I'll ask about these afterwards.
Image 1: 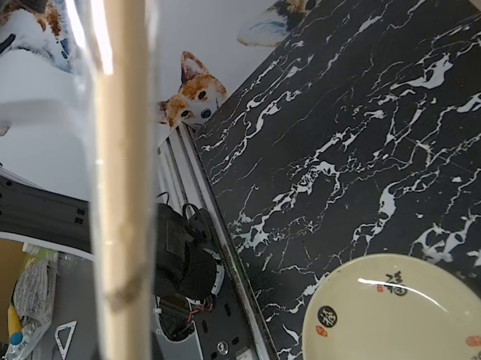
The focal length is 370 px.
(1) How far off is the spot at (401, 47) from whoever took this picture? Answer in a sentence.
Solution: The distance from the camera to the spot at (401, 47) comes out to 49.2 cm.
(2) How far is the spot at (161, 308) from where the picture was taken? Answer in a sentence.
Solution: The camera sees the spot at (161, 308) at a depth of 52.8 cm.
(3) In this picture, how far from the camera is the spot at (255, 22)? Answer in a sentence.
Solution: The spot at (255, 22) lies at roughly 65.3 cm from the camera.
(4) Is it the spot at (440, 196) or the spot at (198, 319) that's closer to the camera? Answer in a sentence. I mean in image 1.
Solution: Depth-wise, of the spot at (440, 196) and the spot at (198, 319), the nearer is the spot at (440, 196).
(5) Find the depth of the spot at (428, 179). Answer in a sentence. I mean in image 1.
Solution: Along the camera's viewing axis, the spot at (428, 179) is 41.6 cm out.
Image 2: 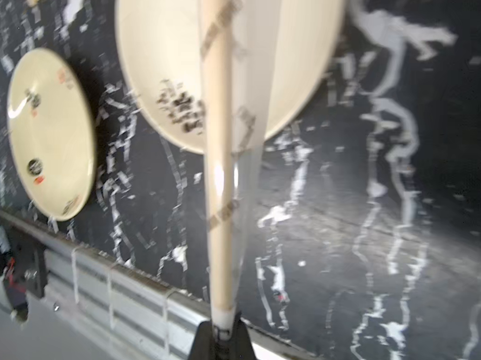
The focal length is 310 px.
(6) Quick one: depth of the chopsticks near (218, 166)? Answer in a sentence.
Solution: Seen from the camera, the chopsticks near (218, 166) lie at a depth of 6.4 cm.
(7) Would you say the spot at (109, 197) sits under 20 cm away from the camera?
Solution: Nope.
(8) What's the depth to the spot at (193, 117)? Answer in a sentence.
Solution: The distance from the camera to the spot at (193, 117) comes out to 19.6 cm.
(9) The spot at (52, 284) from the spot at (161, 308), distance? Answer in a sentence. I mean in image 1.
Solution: The distance separating the spot at (52, 284) and the spot at (161, 308) is roughly 38.5 cm.
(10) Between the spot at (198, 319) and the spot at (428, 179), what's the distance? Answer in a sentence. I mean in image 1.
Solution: The actual distance between the spot at (198, 319) and the spot at (428, 179) is close to 29.4 cm.
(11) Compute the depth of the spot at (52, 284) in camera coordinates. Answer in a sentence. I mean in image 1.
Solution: The camera depth at the spot at (52, 284) is 76.7 cm.
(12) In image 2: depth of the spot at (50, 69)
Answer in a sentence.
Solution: Relative to the camera, the spot at (50, 69) sits at a depth of 27.4 cm.
